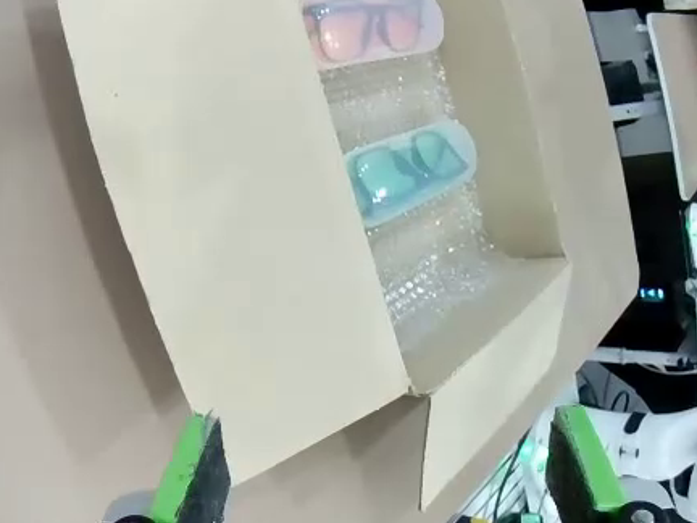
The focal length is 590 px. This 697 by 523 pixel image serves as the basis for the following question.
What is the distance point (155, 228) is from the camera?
0.921ft

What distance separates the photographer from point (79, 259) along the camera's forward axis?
1.062 ft

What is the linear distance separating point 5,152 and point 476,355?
0.33 metres

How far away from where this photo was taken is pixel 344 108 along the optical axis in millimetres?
465

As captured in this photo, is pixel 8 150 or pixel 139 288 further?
pixel 139 288

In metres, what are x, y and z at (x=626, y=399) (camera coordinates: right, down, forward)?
(1.189, 0.594, 2.267)

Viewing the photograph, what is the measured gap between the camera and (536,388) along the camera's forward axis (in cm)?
68.8

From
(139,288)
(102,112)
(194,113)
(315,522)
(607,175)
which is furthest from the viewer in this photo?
(607,175)

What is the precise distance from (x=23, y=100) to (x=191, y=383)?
19.0 cm

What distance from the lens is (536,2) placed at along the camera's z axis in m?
0.73

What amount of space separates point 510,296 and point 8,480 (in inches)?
15.66

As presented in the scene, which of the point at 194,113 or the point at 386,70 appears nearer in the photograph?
the point at 194,113

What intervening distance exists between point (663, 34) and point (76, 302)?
1.95 meters

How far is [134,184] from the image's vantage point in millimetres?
274

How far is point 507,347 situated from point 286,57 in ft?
0.92

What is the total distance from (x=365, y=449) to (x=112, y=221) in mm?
281

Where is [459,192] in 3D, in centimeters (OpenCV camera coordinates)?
(10.9, -6.8, 56.7)

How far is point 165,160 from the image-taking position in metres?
0.28

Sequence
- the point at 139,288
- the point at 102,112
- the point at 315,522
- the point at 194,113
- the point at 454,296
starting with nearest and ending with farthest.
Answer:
the point at 102,112, the point at 194,113, the point at 139,288, the point at 315,522, the point at 454,296

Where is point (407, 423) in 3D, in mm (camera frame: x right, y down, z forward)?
(53, 148, 517)

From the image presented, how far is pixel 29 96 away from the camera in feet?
0.98

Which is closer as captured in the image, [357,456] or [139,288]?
[139,288]

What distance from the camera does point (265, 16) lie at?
30.1 centimetres
